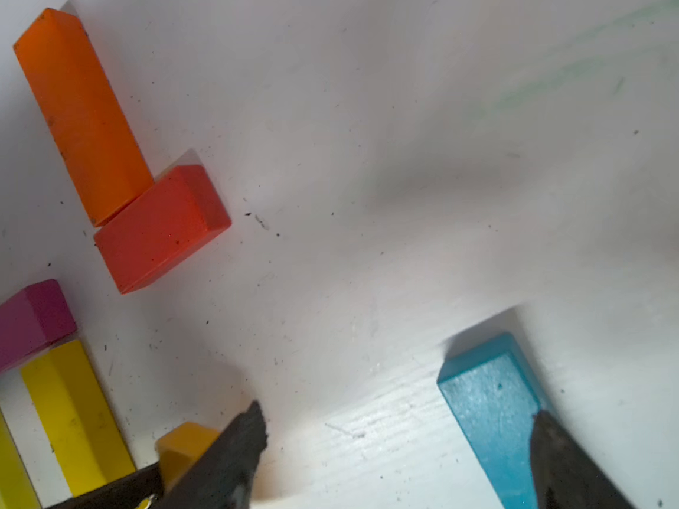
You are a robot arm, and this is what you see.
> Width across the orange block at pixel x=108, y=171, please. Give it in cm.
3.2
> Say which is nearer to the lens: the magenta block at pixel x=30, y=321 or the red block at pixel x=176, y=215.
red block
> Tell me how far it is between the magenta block at pixel x=30, y=321 and the red block at pixel x=176, y=215. Give it in cm.
11.2
> Before the grasp: does the red block at pixel x=176, y=215 fit within a 2 centimetres grip aperture? (yes/no)
no
> wondering how long the red block at pixel x=176, y=215 is
Give it in cm.
6.1
